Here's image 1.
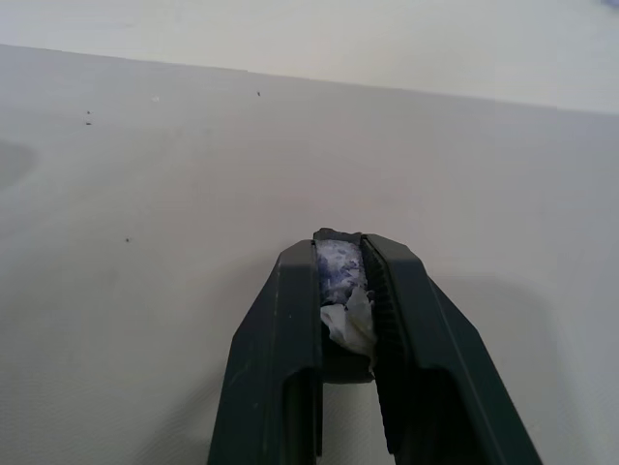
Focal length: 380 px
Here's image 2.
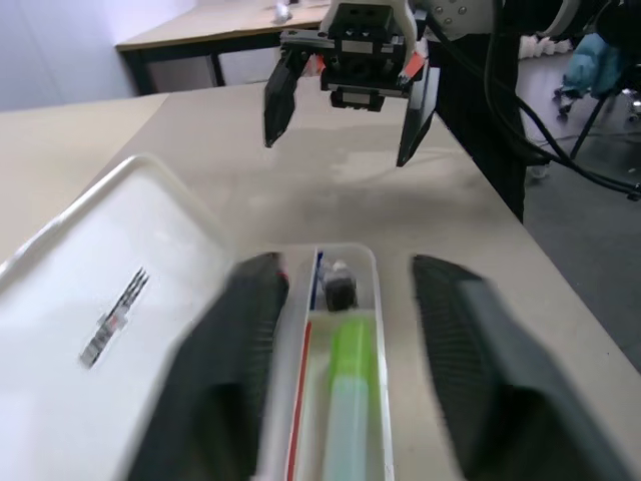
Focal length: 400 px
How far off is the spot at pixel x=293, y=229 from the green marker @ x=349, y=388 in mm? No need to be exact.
about 168 millimeters
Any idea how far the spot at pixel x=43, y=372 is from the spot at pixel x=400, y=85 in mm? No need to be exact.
about 253 millimeters
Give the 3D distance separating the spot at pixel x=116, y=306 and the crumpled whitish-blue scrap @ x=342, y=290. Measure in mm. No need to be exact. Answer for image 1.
about 67 millimeters
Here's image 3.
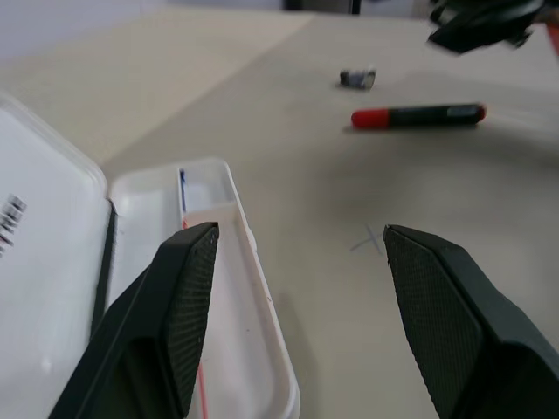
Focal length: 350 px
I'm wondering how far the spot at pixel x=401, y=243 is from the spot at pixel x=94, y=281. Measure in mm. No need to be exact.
about 181 millimeters
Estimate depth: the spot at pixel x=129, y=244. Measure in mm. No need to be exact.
about 233 millimeters
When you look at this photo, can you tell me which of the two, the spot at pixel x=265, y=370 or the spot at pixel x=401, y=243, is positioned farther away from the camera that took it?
the spot at pixel x=265, y=370
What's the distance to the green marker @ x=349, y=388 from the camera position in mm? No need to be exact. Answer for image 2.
about 182 millimeters
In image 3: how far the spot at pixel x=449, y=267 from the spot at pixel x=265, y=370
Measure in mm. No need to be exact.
about 131 millimeters
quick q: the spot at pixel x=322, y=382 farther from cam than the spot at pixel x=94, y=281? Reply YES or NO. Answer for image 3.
NO
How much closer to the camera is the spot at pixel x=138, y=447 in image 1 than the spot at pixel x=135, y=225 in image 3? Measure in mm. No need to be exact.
164 millimeters
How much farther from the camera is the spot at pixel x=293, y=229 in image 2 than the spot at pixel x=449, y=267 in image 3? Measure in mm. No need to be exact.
257 millimeters
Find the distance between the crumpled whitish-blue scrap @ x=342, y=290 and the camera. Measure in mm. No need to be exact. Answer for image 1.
about 81 millimeters
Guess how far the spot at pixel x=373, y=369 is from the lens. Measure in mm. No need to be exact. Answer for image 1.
about 72 millimeters
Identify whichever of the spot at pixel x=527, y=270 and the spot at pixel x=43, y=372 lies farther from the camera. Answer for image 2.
the spot at pixel x=527, y=270
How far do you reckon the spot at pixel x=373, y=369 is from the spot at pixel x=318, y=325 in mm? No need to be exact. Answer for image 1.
about 18 millimeters
